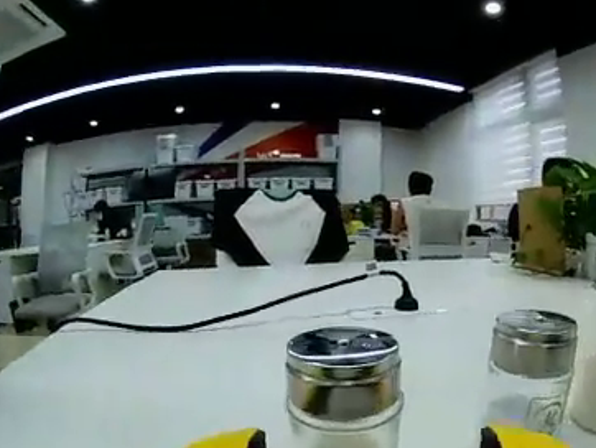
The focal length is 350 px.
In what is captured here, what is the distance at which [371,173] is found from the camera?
5195 millimetres

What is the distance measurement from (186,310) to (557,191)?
909 mm

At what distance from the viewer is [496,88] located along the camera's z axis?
3.369 metres

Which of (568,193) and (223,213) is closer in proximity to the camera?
(568,193)

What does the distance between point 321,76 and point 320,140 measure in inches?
39.64

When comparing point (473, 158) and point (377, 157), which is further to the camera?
point (377, 157)

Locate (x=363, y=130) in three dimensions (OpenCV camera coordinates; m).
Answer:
(0.960, -1.473, 5.242)

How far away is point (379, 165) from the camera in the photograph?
523.1 centimetres

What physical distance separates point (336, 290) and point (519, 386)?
53.1cm

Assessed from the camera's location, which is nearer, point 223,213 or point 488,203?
point 223,213

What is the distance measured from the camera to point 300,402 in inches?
4.22

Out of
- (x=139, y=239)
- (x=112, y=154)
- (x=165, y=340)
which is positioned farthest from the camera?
(x=112, y=154)

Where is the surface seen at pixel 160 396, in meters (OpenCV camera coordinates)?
(-0.121, 0.132, 0.245)

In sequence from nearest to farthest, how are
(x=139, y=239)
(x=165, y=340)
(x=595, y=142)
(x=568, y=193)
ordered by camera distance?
(x=165, y=340) → (x=568, y=193) → (x=595, y=142) → (x=139, y=239)

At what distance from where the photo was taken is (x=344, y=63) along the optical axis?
3.885 meters

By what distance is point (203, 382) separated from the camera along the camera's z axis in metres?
0.271

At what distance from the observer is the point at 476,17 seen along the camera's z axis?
8.415 ft

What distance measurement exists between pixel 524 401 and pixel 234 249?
1006 mm

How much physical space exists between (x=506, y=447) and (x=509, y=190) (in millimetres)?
3843

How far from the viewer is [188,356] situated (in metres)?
0.332

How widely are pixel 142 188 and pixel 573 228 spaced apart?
11.966 feet

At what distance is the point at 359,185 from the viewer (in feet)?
16.906

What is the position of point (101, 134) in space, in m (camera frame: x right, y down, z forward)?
(-3.321, -1.569, 4.960)
